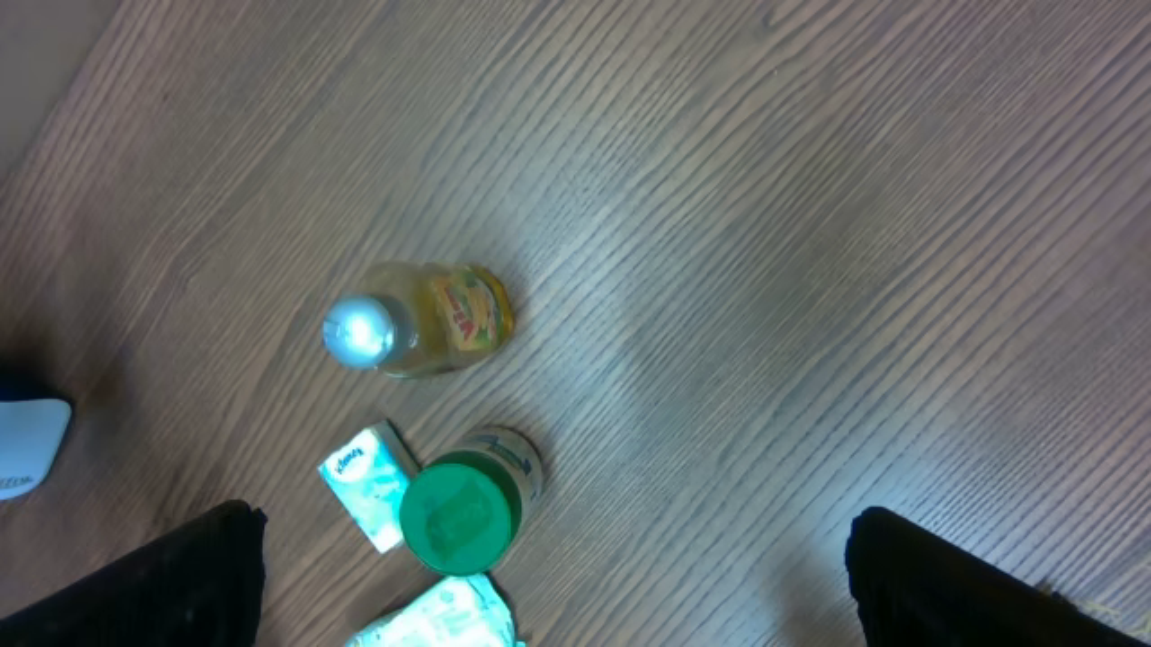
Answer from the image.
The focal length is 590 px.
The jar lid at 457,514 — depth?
That's 32.4 cm.

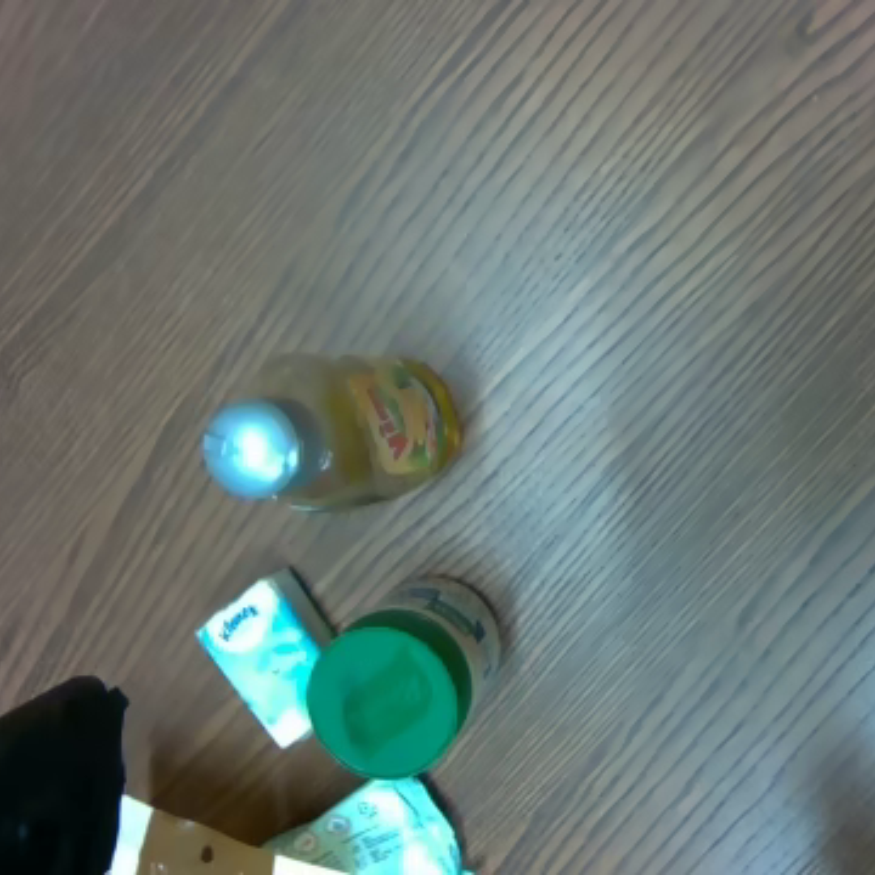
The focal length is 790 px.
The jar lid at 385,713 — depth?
That's 32.4 cm.

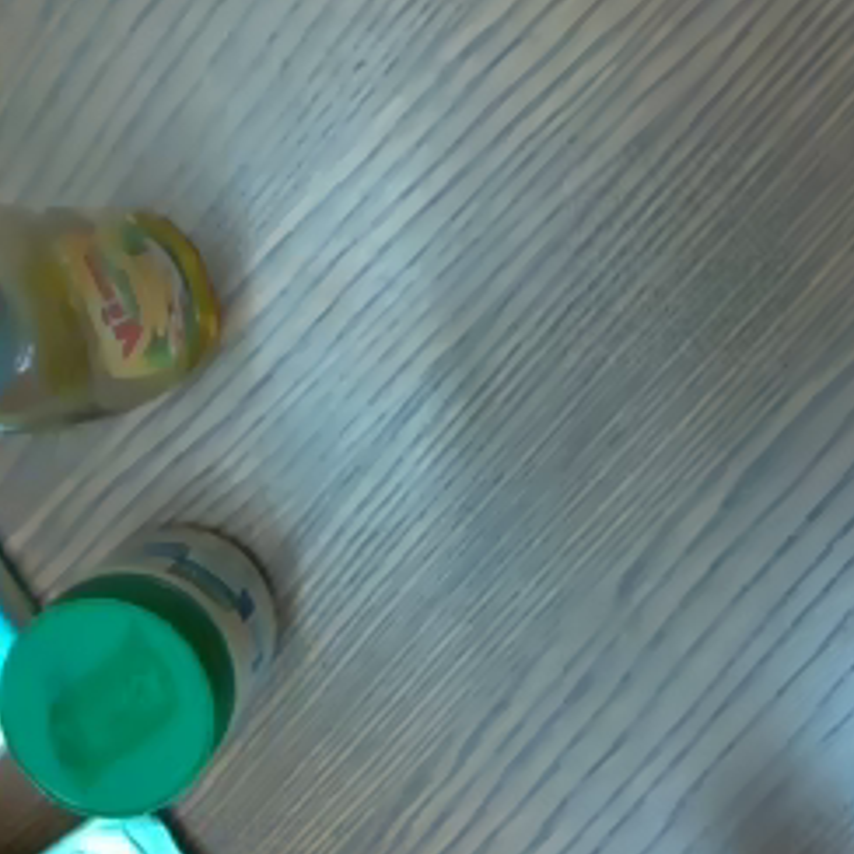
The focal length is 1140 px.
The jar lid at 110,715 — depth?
That's 32.4 cm.

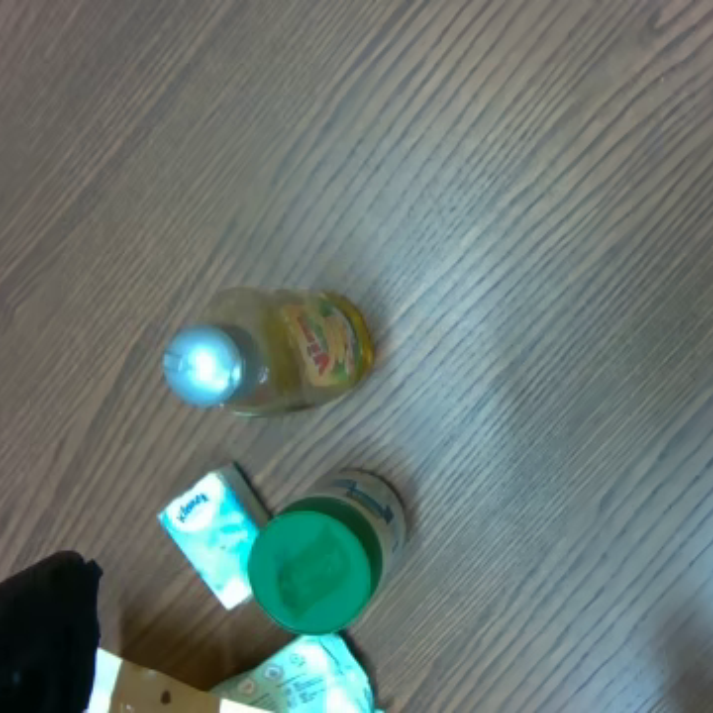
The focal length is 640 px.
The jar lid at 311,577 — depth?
That's 32.4 cm.

